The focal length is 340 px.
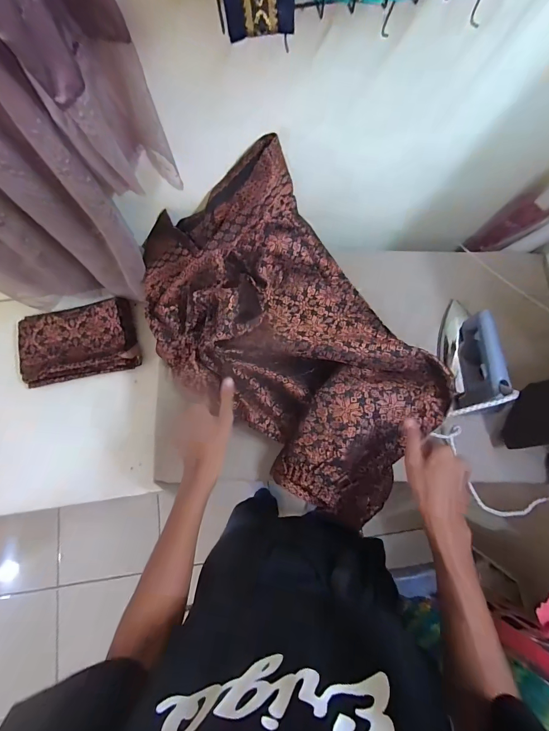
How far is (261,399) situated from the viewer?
2.101 ft

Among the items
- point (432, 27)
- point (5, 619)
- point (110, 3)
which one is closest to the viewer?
point (110, 3)

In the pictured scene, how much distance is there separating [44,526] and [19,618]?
19.23 inches

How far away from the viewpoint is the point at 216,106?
1.530ft

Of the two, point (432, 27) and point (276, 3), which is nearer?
point (276, 3)

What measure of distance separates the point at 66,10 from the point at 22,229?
0.35 meters

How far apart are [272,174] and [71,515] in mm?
1736

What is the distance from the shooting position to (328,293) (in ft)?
2.36

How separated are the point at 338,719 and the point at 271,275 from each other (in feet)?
2.05

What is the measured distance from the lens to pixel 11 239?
0.58 metres

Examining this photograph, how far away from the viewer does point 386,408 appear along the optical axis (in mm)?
568

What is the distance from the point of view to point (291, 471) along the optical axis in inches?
21.88

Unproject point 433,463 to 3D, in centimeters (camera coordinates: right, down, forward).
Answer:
(21.6, 13.4, 46.1)

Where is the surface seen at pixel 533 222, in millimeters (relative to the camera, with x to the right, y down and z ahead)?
(552, -305, 723)

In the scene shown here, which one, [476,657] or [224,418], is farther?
[224,418]

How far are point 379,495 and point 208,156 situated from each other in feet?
2.11

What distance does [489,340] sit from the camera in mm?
597

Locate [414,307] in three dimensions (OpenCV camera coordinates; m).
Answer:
(0.298, -0.123, 0.723)

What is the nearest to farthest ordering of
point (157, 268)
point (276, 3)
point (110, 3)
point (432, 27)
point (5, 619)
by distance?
point (276, 3), point (110, 3), point (432, 27), point (157, 268), point (5, 619)

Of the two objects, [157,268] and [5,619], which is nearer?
[157,268]

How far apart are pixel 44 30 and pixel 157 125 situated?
147 millimetres

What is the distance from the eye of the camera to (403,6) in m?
0.37

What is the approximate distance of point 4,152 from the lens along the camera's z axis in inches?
16.79
